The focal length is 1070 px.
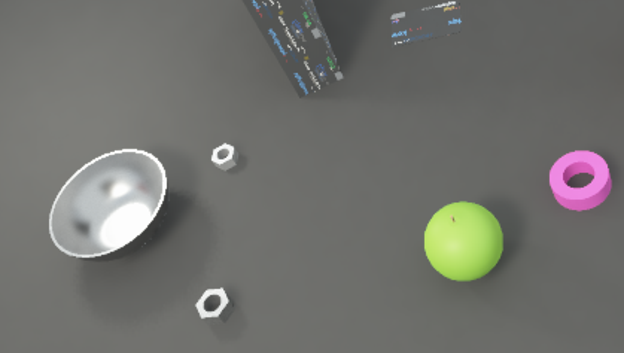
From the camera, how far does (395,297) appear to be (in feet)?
3.461

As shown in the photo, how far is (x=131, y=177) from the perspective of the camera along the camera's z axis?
4.129 ft

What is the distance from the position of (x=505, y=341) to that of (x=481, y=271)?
68mm

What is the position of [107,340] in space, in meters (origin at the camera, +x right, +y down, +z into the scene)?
(-0.213, 0.172, 1.157)

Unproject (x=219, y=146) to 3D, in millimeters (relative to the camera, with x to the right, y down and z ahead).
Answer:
(-106, -35, 1245)

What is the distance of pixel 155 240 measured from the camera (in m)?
1.215

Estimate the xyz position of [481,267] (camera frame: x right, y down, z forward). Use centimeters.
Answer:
(15.9, 8.5, 99.3)

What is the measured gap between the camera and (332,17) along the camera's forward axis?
1.325 metres

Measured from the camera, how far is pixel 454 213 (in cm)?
100.0

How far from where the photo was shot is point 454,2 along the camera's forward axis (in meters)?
1.261

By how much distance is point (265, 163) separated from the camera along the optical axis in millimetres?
1222

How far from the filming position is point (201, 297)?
1122 millimetres

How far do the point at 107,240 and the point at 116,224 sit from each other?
0.022m

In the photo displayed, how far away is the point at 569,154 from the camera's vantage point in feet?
3.450
